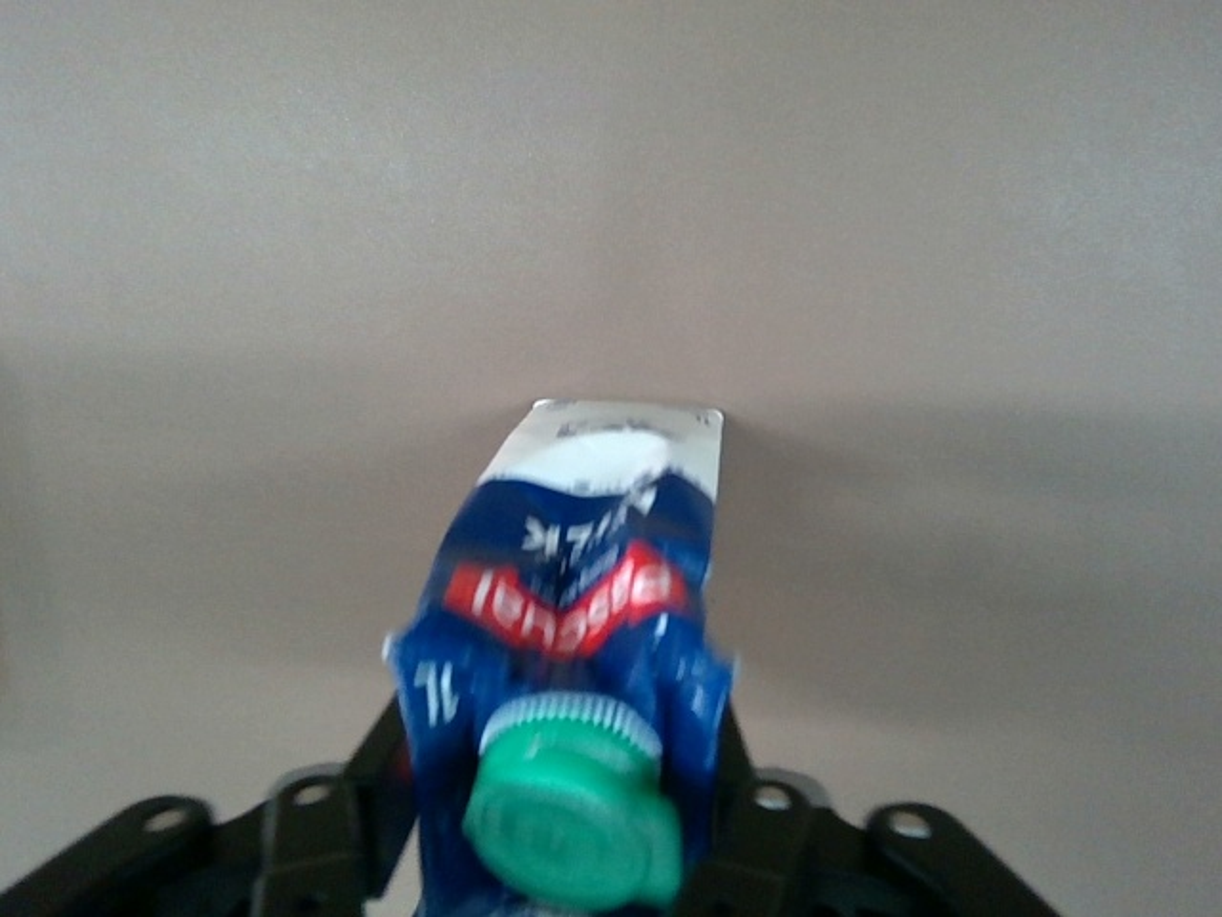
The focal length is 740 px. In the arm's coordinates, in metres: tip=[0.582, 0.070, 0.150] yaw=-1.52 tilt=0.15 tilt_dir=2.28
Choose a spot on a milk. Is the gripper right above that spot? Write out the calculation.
Milk: pixel (573, 610)
Where the gripper would land: (567, 730)
Offset right in the picture: about 0.007 m
Offset up in the picture: about 0.042 m
Picture right, in the arm's axes = (cos(yaw), sin(yaw)) = (cos(-1.52), sin(-1.52)) = (0.051, -0.999)
Picture up, in the arm's axes = (-sin(yaw), cos(yaw)) = (0.999, 0.051)
Move = offset right * picture right + offset up * picture up = 0.007 * (0.051, -0.999) + 0.042 * (0.999, 0.051) = (0.042, -0.005) m
Target = tip + move = (0.582, 0.070) + (0.042, -0.005) = (0.624, 0.065) m
Length of the move = sqrt(0.042^2 + (-0.005)^2) = 0.042 m
Lined up (within 0.02 m)? 0.042 >= 0.02, so no
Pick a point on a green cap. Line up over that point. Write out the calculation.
Green cap: pixel (573, 812)
Where the gripper would land: (567, 730)
Offset right in the picture: about 0.011 m
Offset up in the picture: about 0.020 m, after correcting for the viewing angle (in raw pixels, the point is below the landing spot)
Picture right, in the arm's axes = (cos(yaw), sin(yaw)) = (cos(-1.52), sin(-1.52)) = (0.051, -0.999)
Picture up, in the arm's axes = (-sin(yaw), cos(yaw)) = (0.999, 0.051)
Move = offset right * picture right + offset up * picture up = 0.011 * (0.051, -0.999) + 0.020 * (0.999, 0.051) = (0.021, -0.010) m
Target = tip + move = (0.582, 0.070) + (0.021, -0.010) = (0.603, 0.060) m
Length of the move = sqrt(0.021^2 + (-0.010)^2) = 0.023 m
Lined up already (within 0.02 m)? 0.023 >= 0.02, so no
